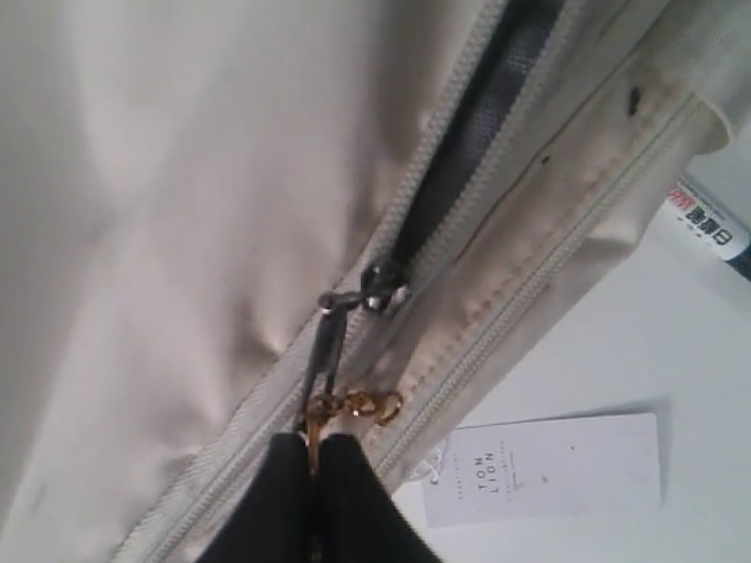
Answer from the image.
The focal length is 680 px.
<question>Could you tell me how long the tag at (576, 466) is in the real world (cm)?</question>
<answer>roughly 10.5 centimetres</answer>
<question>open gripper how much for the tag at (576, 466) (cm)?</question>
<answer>roughly 4.4 centimetres</answer>
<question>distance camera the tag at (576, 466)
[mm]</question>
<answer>roughly 319 millimetres</answer>
